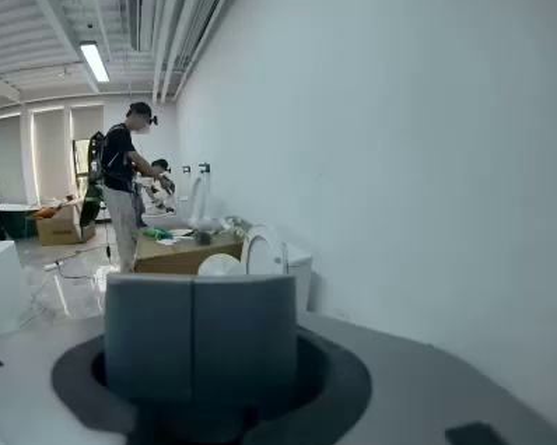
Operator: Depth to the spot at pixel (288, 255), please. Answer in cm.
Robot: 89.3
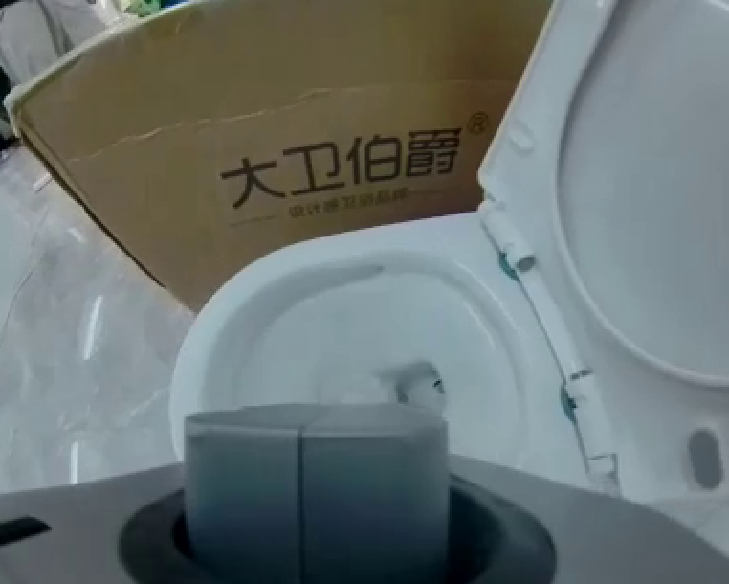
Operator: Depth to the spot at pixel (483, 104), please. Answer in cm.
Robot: 34.0
